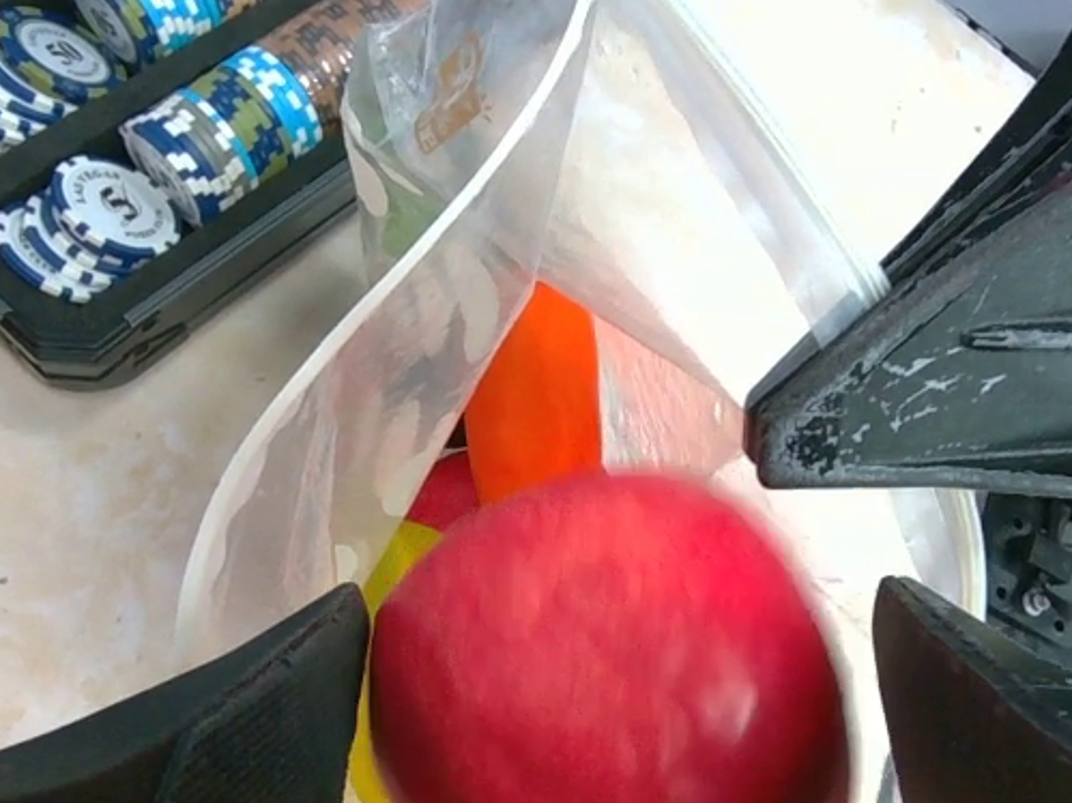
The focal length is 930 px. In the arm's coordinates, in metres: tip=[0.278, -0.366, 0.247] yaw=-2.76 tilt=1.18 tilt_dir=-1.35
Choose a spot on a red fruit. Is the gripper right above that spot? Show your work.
Red fruit: at (609, 718)
Where the gripper would land: (627, 601)
Error right in the image ~ -0.011 m
Error up in the image ~ -0.019 m
Image right, in the arm's axes = (cos(yaw), sin(yaw)) = (cos(-2.76), sin(-2.76)) = (-0.928, -0.372)
Image up, in the arm's axes = (-sin(yaw), cos(yaw)) = (0.372, -0.928)
Move = error right * image right + error up * image up = -0.011 * (-0.928, -0.372) + (-0.019) * (0.372, -0.928) = (0.003, 0.022) m
Goal = tip + move = (0.278, -0.366) + (0.003, 0.022) = (0.281, -0.344) m
Distance to move = sqrt(0.003**2 + 0.022**2) = 0.022 m
Lined up (within 0.02 m)? 0.022 >= 0.02, so no
